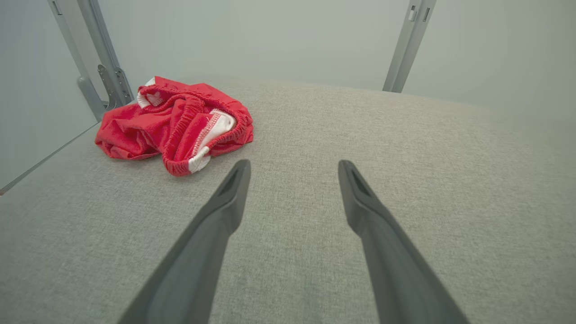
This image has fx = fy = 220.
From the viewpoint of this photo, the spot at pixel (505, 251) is 17.4 cm away.
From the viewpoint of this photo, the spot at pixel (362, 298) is 15.1 cm away.
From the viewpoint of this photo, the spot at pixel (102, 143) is 24.3 cm away.
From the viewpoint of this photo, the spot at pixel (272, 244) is 17.5 cm away.
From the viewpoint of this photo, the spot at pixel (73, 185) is 21.2 cm away.
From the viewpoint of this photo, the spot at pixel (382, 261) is 6.3 cm away.
